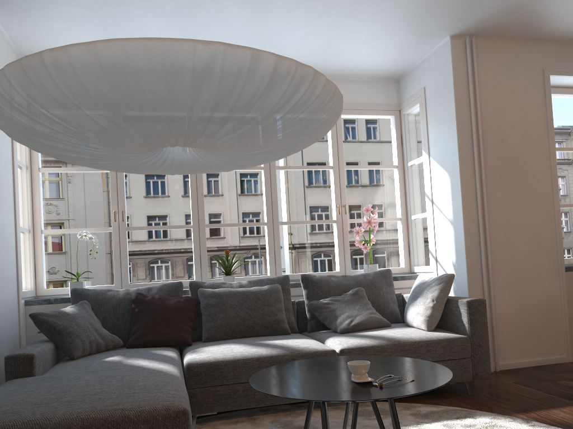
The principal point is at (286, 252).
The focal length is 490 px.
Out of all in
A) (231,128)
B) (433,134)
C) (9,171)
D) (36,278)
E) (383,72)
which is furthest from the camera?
(383,72)

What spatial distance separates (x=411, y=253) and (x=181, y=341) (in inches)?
99.5

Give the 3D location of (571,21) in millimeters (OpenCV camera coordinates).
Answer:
(2291, -1853, 3976)

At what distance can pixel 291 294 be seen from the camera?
434 centimetres

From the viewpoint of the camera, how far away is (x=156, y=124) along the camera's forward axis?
1730mm

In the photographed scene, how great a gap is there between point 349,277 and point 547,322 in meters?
1.72

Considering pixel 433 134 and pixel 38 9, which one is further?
pixel 433 134

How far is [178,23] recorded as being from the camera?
365 cm

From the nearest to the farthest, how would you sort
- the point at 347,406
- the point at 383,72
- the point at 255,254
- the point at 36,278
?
the point at 347,406, the point at 36,278, the point at 383,72, the point at 255,254

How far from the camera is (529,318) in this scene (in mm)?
4158

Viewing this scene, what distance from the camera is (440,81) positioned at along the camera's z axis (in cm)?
429

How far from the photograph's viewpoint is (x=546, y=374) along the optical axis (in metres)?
3.83

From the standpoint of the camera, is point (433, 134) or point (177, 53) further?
point (433, 134)

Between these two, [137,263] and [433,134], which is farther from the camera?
[137,263]

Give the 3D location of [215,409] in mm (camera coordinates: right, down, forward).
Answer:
(-426, 945, 2954)

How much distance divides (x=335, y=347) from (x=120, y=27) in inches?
110

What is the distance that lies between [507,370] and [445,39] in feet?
9.19

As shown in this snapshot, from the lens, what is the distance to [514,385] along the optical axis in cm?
357

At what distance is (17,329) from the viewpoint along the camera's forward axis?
11.9 feet

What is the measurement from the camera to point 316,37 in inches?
157

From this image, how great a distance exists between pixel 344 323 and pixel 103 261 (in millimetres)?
58419

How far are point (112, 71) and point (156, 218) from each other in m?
59.7

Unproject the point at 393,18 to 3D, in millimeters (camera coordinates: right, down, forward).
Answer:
(813, -1774, 3753)
